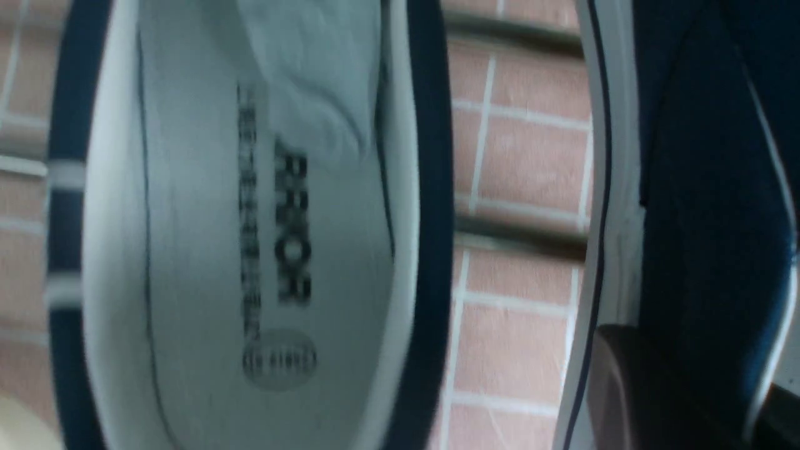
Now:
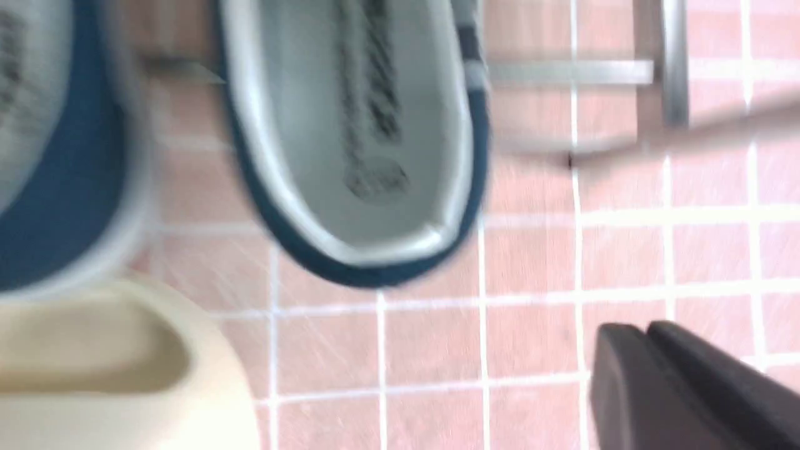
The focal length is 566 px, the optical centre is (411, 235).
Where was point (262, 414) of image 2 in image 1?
out of view
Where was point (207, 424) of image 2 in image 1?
out of view
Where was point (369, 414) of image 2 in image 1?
out of view
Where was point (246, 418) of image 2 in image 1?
out of view
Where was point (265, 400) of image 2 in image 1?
out of view
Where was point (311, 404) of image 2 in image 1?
out of view
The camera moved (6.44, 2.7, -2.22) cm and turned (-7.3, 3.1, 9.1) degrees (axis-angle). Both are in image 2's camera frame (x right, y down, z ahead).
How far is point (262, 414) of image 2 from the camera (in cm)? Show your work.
Match in image 1: out of view, so can't triangulate
Depth by eye ≈ 26.1 cm
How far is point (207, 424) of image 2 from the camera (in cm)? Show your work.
Match in image 1: out of view, so can't triangulate
Depth by eye ≈ 21.7 cm
